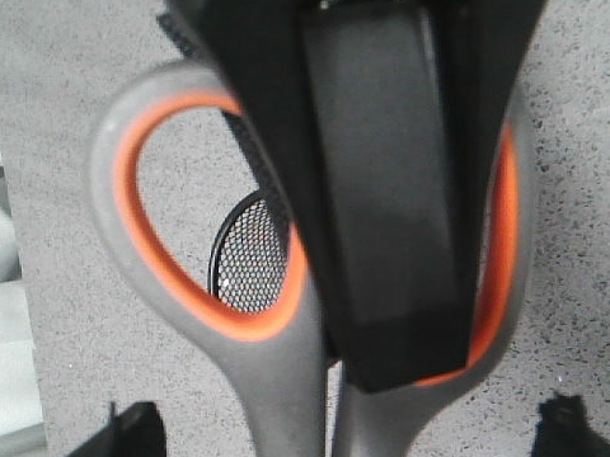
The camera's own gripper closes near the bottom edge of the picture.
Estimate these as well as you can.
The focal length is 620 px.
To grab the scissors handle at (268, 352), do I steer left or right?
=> left
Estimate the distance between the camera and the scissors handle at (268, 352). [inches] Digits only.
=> 4.4
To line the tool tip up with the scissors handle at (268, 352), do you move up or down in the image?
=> up
